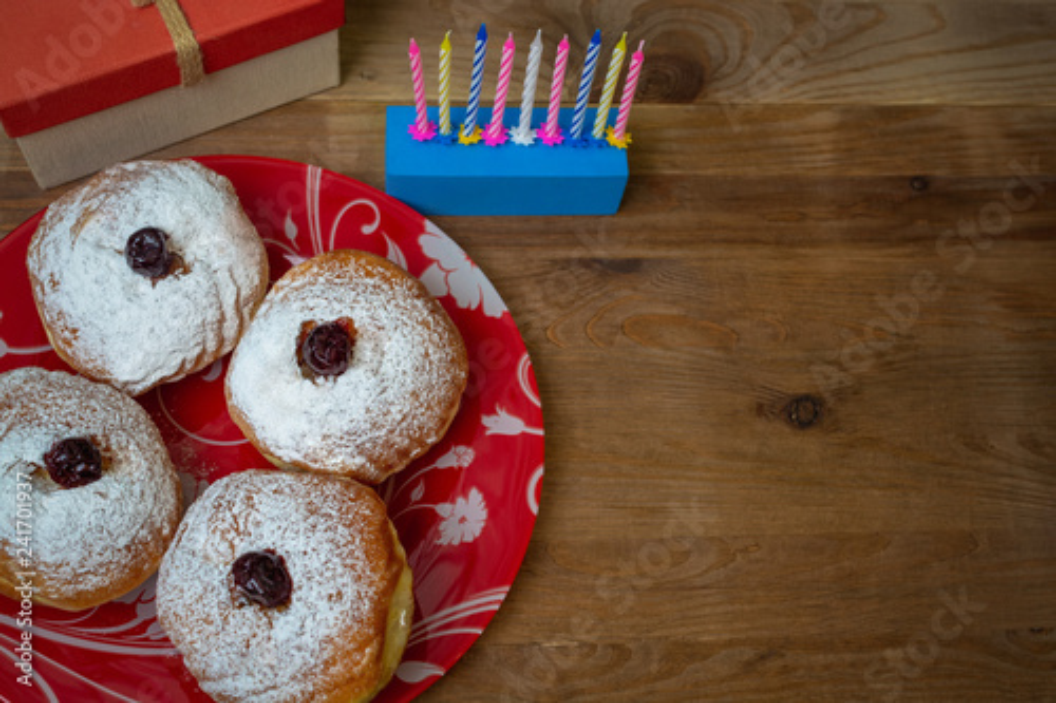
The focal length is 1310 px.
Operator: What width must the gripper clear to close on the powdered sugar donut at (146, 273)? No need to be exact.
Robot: 3in
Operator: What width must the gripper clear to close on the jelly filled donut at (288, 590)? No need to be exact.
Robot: 3in
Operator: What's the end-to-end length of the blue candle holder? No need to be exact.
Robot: 4in
